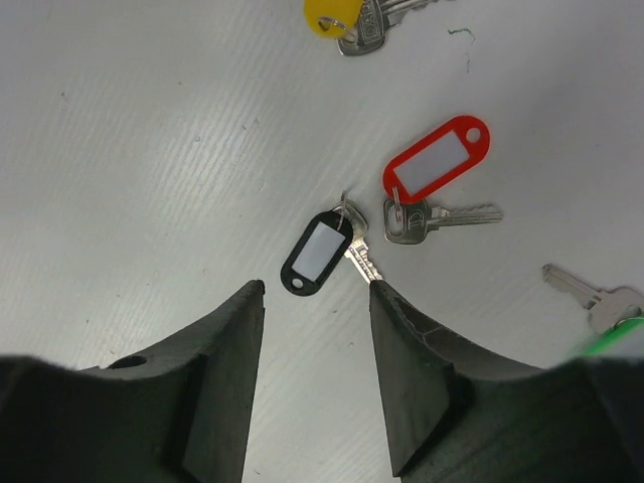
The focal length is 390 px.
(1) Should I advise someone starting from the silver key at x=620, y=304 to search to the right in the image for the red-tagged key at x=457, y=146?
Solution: no
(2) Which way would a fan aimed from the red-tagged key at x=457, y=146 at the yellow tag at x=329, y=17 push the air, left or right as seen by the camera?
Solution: left
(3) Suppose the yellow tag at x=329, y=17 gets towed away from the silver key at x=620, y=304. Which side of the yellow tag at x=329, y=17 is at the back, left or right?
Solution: right
